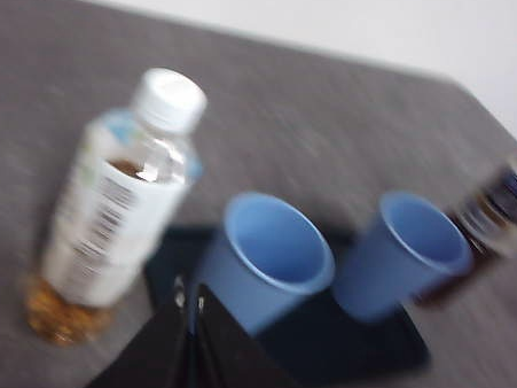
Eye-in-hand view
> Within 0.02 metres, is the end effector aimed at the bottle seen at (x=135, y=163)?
no
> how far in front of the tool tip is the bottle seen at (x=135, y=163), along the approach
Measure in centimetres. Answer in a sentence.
Depth-wise, along the approach, the bottle seen at (x=135, y=163) lies in front of the fingers by 14.5 centimetres.
